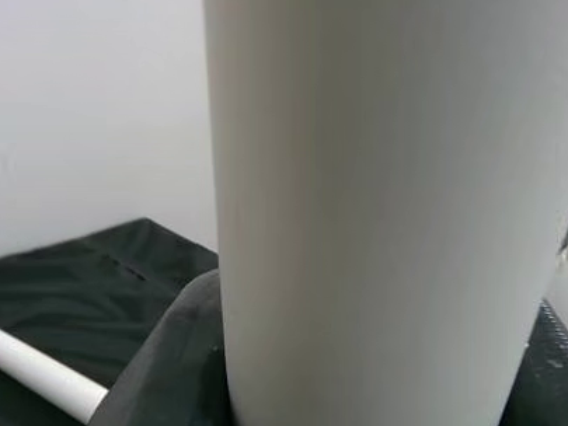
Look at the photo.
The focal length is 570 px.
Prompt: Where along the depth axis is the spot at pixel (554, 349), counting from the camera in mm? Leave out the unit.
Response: 63

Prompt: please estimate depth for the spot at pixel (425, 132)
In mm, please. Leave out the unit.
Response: 51

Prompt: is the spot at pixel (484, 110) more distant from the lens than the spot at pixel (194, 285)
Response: No.

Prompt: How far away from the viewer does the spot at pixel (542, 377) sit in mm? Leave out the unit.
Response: 60

